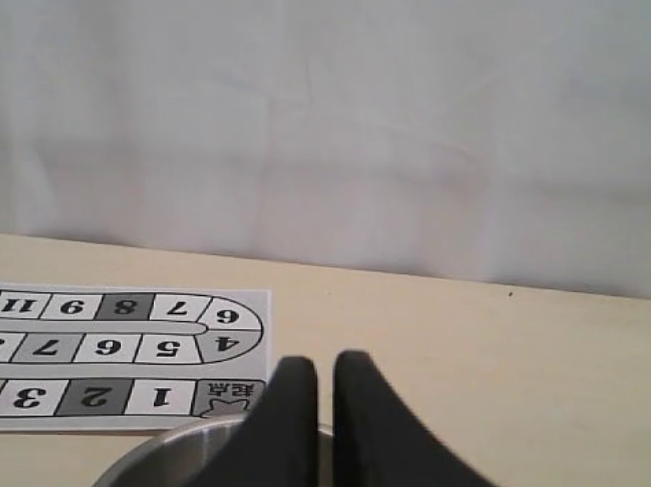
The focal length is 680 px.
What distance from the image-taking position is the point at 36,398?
0.479m

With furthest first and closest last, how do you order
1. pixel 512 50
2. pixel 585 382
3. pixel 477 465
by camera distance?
pixel 512 50 → pixel 585 382 → pixel 477 465

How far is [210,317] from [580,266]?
0.381 metres

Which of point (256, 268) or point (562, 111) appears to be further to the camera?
point (256, 268)

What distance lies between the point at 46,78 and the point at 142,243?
195 millimetres

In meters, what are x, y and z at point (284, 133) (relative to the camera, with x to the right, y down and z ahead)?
(-0.041, -0.110, 0.674)

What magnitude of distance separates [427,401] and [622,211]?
30.8cm

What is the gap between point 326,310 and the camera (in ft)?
2.088

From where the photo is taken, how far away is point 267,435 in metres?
0.086

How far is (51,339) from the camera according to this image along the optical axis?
0.552 meters

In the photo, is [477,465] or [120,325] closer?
[477,465]

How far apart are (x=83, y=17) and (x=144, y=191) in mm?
180

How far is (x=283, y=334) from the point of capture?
0.590 meters

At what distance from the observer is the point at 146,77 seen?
25.99 inches

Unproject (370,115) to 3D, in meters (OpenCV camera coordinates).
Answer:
(0.043, -0.124, 0.659)

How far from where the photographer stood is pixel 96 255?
27.89 inches

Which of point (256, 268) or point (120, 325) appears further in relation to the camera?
point (256, 268)

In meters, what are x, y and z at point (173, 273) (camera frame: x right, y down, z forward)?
(-0.155, 0.031, 0.685)

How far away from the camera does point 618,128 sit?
64.4 cm

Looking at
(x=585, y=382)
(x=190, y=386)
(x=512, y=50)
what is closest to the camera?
(x=190, y=386)

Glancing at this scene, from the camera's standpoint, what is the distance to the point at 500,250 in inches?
27.92

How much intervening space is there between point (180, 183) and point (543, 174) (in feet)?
1.199

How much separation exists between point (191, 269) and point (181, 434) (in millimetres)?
319
